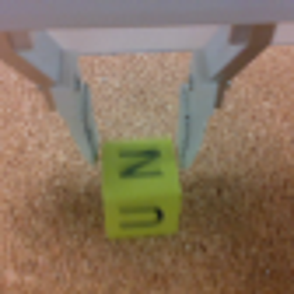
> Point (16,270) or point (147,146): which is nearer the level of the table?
Point (16,270)
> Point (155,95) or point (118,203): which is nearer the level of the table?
Point (155,95)
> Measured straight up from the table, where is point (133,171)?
~39mm
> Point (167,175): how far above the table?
~38mm
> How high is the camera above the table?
~164mm
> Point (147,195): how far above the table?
~37mm
